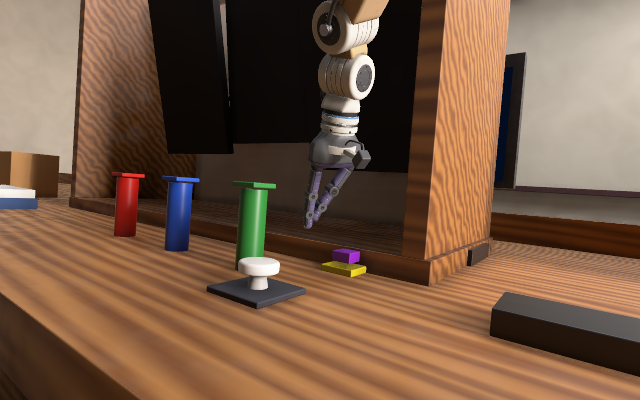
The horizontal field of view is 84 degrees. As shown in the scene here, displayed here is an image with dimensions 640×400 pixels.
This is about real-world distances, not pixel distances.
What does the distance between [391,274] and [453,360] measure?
27.9cm

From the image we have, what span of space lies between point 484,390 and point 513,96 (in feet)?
3.34

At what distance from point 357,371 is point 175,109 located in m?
1.39

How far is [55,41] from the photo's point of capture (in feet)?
17.93

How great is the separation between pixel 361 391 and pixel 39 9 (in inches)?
281.70

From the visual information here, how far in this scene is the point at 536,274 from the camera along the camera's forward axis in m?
0.71

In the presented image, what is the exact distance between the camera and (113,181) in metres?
1.40

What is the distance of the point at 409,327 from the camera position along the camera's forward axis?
0.38 metres

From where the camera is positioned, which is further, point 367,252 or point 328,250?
point 328,250

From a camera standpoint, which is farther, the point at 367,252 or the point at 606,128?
the point at 606,128

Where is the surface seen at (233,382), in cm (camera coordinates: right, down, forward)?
(-6.0, 12.7, 25.0)

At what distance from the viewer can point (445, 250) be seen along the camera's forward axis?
0.65 m

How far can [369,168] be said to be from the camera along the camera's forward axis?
3.309 ft

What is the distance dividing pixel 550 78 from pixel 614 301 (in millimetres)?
3803

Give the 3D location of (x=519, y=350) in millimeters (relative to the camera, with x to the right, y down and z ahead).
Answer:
(190, 143, 341)

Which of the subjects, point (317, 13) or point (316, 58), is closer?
point (317, 13)

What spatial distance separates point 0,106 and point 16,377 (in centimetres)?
641.7

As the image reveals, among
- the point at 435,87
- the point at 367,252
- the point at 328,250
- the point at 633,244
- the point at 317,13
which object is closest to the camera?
the point at 317,13

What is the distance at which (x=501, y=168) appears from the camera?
3.508ft

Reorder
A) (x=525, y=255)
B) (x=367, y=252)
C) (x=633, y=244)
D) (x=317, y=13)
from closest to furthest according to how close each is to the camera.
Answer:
(x=317, y=13) → (x=367, y=252) → (x=525, y=255) → (x=633, y=244)

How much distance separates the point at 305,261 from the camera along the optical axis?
2.213 feet

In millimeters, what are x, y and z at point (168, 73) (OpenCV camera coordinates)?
(-595, -497, 1407)

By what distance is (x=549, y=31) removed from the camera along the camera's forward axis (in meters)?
3.59
